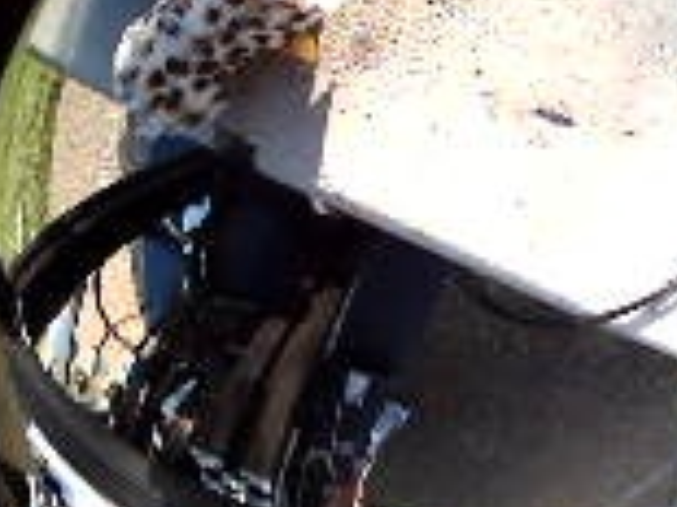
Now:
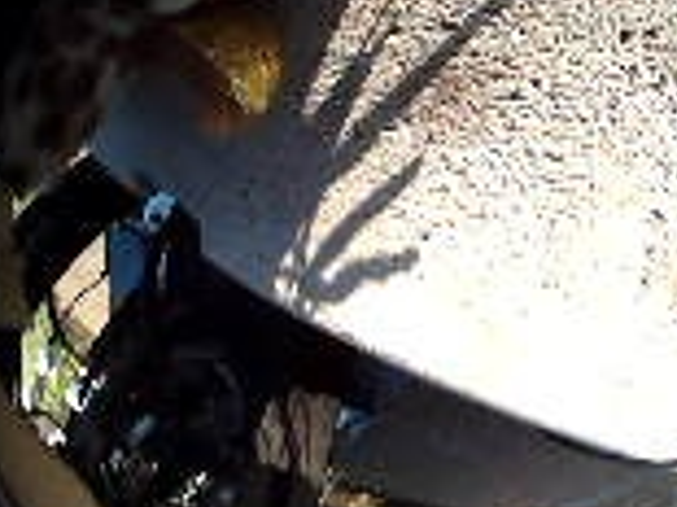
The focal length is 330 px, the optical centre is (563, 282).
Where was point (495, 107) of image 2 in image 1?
[388, 45]
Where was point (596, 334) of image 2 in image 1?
[477, 156]
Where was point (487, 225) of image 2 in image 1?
[396, 98]
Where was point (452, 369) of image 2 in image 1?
[400, 203]
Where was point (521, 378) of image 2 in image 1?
[444, 203]
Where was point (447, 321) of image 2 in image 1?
[390, 163]
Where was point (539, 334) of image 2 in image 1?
[442, 162]
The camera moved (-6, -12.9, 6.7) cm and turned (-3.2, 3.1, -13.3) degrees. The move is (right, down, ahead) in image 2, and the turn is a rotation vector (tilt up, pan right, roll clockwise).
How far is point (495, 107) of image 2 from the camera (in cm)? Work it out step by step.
Match in image 1: (388, 45)
Lens distortion: too large to triangulate
Estimated depth ≈ 7.5 cm
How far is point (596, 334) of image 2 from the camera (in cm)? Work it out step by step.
Match in image 1: (477, 156)
Lens distortion: too large to triangulate
Estimated depth ≈ 13.4 cm
